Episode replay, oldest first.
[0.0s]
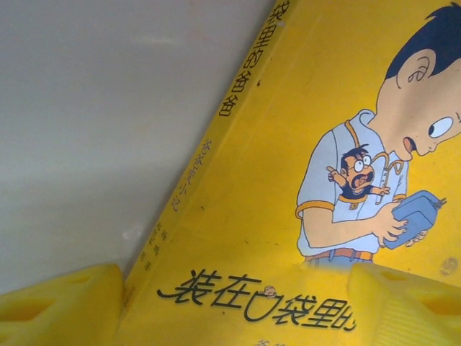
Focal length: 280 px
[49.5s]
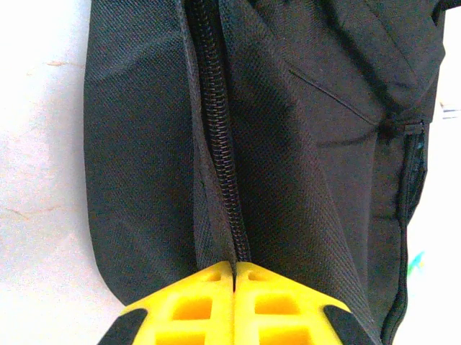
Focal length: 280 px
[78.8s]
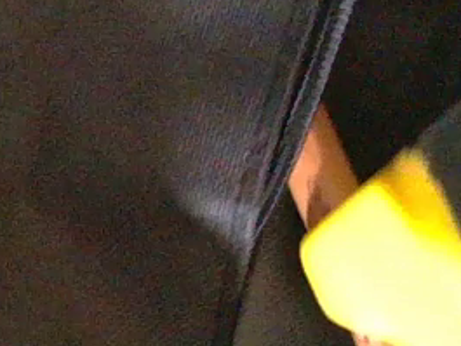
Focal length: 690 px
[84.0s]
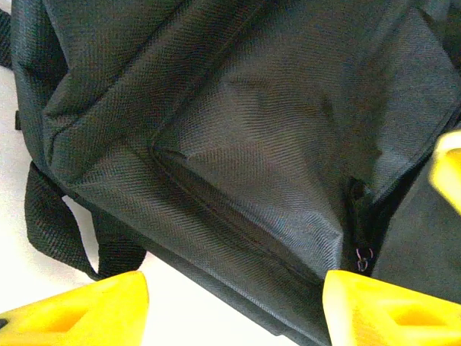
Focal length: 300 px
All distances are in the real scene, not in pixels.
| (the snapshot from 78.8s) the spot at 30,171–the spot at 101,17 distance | 2.9 centimeters |
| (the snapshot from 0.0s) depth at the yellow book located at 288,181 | 9.3 centimeters |
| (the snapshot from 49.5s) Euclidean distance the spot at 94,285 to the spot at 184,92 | 11.4 centimeters |
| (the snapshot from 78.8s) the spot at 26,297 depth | 11.5 centimeters |
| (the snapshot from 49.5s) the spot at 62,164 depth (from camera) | 14.1 centimeters |
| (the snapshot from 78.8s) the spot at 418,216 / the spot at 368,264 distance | 1.6 centimeters |
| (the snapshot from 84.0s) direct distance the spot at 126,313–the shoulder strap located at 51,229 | 6.4 centimeters |
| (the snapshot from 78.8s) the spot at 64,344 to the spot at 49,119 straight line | 4.0 centimeters |
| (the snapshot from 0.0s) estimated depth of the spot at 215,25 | 8.3 centimeters |
